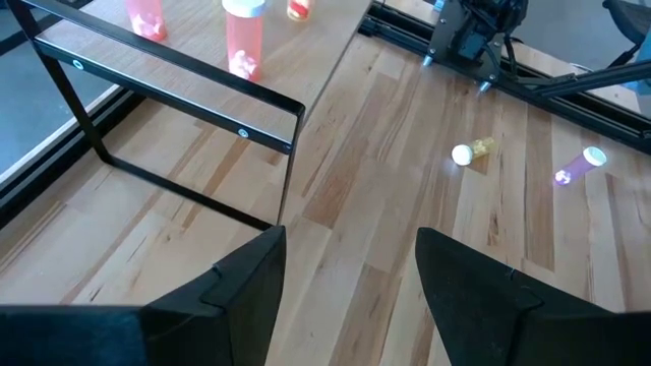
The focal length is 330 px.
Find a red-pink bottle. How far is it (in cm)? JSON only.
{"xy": [247, 49], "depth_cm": 23.0}
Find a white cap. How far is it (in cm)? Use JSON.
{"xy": [462, 151], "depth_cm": 44.0}
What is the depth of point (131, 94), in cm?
38.3
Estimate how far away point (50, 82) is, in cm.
133.9
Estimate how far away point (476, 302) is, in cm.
7.3
